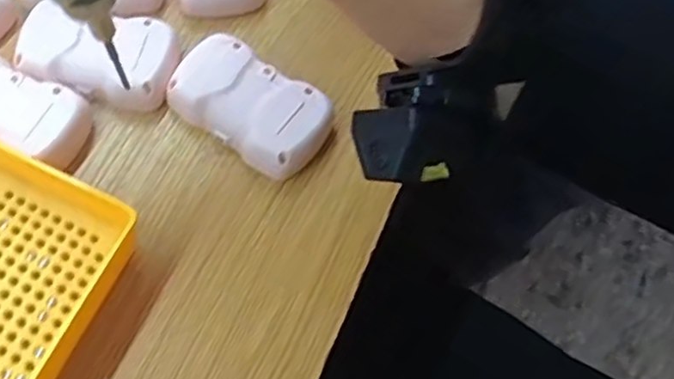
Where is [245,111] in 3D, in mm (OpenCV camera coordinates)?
(-49, -41, 342)

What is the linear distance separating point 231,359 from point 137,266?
6.2cm

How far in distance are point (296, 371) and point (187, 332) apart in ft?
0.173

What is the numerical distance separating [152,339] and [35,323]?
0.053 metres

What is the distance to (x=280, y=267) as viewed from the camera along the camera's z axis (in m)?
0.328

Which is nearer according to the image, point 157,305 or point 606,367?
point 157,305

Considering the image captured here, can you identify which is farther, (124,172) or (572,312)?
(572,312)

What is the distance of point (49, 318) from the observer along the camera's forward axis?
28.3cm

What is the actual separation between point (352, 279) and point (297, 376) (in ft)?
0.181

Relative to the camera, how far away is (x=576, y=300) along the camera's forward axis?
126.5cm

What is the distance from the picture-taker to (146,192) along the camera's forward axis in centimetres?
33.2

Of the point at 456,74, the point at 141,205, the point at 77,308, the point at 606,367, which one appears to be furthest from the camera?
the point at 606,367

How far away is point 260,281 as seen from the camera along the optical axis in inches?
12.71

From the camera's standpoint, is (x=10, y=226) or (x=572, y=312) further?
(x=572, y=312)

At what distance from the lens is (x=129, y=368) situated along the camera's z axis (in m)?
0.288

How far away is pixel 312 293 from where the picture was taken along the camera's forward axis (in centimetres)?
32.7

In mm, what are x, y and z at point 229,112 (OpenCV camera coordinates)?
(-58, -41, 341)

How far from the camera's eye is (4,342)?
10.81 inches

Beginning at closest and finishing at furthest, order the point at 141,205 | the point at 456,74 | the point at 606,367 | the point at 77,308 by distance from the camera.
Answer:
the point at 456,74
the point at 77,308
the point at 141,205
the point at 606,367

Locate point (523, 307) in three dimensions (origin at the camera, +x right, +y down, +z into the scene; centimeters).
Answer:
(31.7, 20.4, 125.0)

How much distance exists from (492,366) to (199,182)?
340mm

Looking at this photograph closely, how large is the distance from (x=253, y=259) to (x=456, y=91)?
0.129 metres

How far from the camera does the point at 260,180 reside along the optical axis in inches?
13.68
